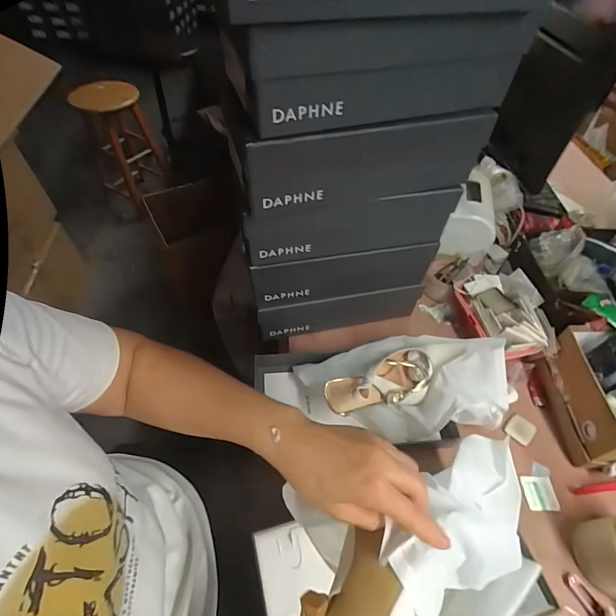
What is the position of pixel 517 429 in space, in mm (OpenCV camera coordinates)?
(331, 192, 578)

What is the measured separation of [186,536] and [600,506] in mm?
579

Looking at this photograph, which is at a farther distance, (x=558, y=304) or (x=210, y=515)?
(x=558, y=304)

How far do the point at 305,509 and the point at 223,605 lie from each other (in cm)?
17.8

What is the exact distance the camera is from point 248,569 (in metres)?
0.46

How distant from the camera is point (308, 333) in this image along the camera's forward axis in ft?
2.22

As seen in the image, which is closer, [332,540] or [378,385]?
[332,540]

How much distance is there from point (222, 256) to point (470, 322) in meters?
1.18

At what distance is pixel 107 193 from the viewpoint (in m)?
1.88

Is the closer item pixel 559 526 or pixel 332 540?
pixel 332 540

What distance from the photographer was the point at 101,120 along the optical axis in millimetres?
1500

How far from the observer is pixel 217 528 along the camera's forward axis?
18.74 inches

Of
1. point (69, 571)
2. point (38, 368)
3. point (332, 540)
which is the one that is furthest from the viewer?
point (332, 540)

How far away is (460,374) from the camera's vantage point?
53.0cm

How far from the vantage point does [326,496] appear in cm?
29.2

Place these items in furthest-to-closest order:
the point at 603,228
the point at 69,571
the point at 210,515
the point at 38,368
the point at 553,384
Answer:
the point at 603,228, the point at 553,384, the point at 210,515, the point at 38,368, the point at 69,571

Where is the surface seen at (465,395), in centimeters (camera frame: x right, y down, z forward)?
(21.9, 12.2, 50.9)

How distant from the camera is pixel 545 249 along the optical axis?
63.5 cm

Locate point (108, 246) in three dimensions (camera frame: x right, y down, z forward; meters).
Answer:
(-0.891, -0.275, 1.632)

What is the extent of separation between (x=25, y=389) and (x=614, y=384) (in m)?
0.75

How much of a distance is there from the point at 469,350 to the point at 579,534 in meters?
0.27

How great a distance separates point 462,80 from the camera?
40.4 centimetres

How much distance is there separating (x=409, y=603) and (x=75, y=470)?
260 millimetres
